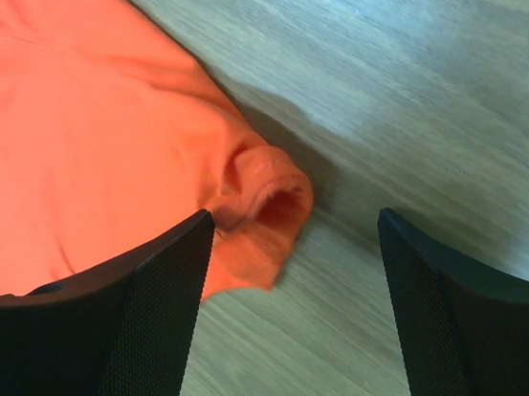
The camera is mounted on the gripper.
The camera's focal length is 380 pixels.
Input: Sideways, where's the orange fabric at pixel (x=121, y=142) compared to the fingertips?
Output: Relative to the jaws, the side-to-side position of the orange fabric at pixel (x=121, y=142) is 9.7 cm to the left.
Input: How far past the fingertips, in the pointing direction, is the orange fabric at pixel (x=121, y=142)?
Output: Counting only the direction the gripper points, the orange fabric at pixel (x=121, y=142) is ahead of the jaw tips by 6.4 cm.
